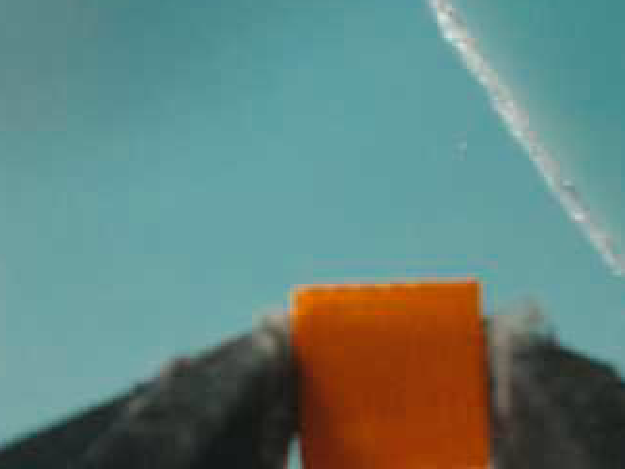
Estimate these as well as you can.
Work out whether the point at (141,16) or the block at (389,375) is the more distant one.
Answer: The point at (141,16)
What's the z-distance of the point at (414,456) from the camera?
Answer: 0.151 m
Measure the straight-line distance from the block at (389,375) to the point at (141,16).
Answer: 0.204 m
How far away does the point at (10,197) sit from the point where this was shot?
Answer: 0.331 m
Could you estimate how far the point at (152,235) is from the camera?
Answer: 0.330 m
